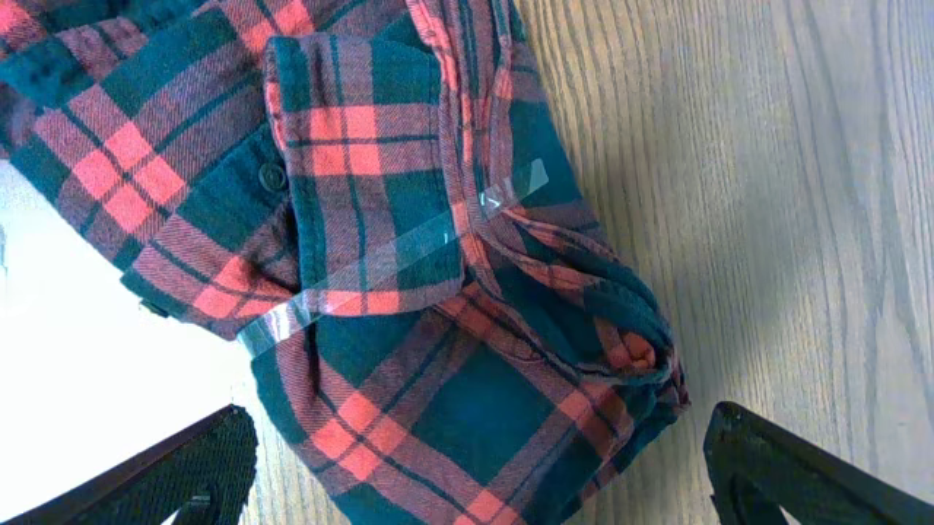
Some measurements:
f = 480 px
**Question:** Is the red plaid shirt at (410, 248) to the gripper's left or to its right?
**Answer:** Left

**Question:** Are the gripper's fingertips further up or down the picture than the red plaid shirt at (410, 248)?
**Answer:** Down

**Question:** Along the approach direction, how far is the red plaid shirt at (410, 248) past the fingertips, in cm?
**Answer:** 10 cm

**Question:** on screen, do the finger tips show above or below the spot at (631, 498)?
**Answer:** Above

